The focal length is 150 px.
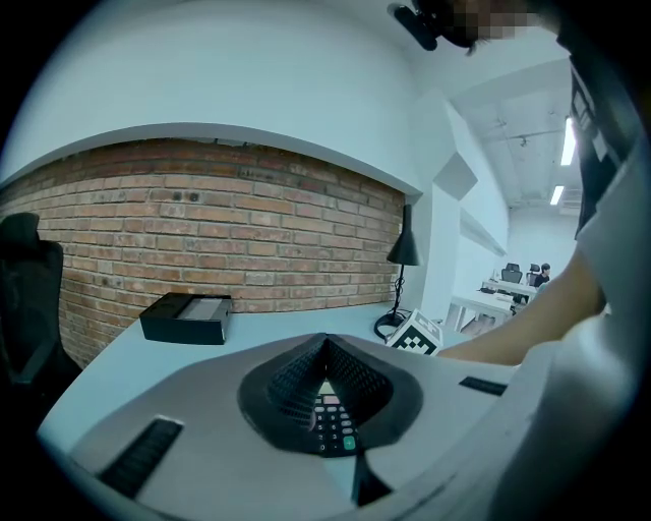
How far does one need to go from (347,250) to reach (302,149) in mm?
475

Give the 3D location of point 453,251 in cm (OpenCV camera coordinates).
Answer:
(81.5, -4.5, 82.0)

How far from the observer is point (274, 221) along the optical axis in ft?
1.876

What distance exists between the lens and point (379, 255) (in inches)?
32.17

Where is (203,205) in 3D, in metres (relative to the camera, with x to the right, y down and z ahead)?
(-0.445, -0.196, 0.454)

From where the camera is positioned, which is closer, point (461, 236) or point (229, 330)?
point (229, 330)

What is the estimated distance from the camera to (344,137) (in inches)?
20.01

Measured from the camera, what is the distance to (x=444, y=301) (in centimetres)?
83.1

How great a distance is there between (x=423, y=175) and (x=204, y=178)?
1051 millimetres

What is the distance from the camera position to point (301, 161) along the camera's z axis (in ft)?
1.914

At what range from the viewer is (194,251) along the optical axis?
18.05 inches

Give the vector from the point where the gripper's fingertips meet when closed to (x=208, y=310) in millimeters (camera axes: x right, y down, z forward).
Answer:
(-372, 107, 280)

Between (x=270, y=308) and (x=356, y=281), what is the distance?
43.2cm

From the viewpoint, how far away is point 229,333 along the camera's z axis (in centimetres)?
40.8

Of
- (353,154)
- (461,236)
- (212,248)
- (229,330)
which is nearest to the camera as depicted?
(229,330)

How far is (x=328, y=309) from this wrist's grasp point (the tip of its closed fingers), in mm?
622

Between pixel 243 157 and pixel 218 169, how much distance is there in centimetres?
10.8

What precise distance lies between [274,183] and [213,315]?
1.679 ft

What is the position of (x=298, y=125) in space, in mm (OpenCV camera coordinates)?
(-97, -466, 431)

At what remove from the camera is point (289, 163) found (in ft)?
1.852

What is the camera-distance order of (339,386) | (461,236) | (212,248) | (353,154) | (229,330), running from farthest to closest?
(461,236) → (353,154) → (212,248) → (229,330) → (339,386)

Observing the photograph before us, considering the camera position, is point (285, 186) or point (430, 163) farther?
point (430, 163)

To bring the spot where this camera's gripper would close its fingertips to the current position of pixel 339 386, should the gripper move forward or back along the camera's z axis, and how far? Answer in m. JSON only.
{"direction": "back", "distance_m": 0.028}

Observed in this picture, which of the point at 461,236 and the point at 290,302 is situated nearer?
the point at 290,302

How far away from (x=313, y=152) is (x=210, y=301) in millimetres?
668

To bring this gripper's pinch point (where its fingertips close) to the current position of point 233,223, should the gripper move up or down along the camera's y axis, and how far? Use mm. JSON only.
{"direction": "up", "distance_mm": 185}

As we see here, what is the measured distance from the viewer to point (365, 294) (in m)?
0.802
